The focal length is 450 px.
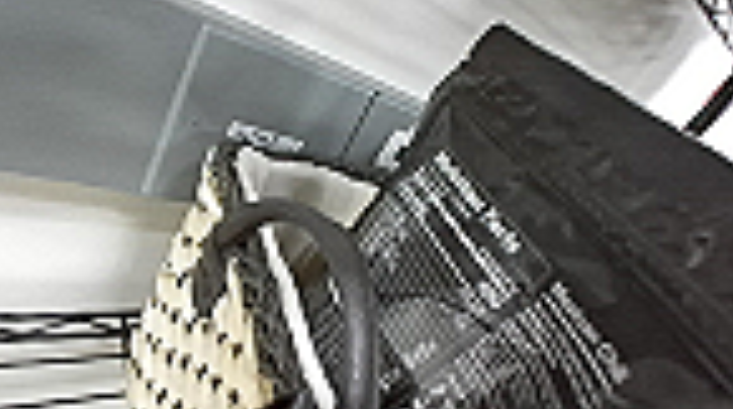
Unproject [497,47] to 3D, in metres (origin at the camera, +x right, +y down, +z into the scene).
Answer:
(0.065, -0.077, 0.224)

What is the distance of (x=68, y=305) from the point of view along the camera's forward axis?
0.359 metres

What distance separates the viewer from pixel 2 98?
0.240 m

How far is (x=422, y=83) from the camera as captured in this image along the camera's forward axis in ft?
1.383

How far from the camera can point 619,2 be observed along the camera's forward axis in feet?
1.516

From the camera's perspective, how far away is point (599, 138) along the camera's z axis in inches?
6.87

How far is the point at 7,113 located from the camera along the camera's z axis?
244mm

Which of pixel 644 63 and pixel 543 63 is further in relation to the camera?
pixel 644 63

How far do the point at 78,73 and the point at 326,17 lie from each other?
0.562ft

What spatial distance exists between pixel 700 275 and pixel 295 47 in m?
0.264

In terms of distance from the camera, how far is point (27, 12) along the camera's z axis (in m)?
0.224

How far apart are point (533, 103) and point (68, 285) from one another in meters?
0.356

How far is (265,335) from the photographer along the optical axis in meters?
0.184

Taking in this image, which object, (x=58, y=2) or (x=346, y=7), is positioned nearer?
(x=58, y=2)

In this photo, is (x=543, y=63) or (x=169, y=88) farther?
(x=169, y=88)

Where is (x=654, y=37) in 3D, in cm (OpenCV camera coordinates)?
(33.0, -19.1, 51.9)

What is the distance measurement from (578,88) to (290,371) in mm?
162

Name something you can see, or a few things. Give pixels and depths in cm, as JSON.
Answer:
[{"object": "black packet", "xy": [492, 305], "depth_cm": 17.8}, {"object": "basket", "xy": [189, 345], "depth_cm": 23.6}]
